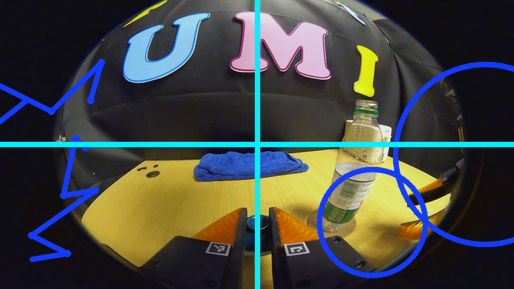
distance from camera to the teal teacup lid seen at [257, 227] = 0.106 m
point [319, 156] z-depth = 0.495 m
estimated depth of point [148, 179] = 0.323 m
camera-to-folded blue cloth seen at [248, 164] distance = 0.426 m
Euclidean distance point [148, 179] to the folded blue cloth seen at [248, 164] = 0.343 m
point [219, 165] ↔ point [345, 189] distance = 0.356 m
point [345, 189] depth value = 0.132 m
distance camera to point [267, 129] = 0.461 m
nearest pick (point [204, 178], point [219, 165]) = point [204, 178]
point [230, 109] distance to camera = 0.403 m
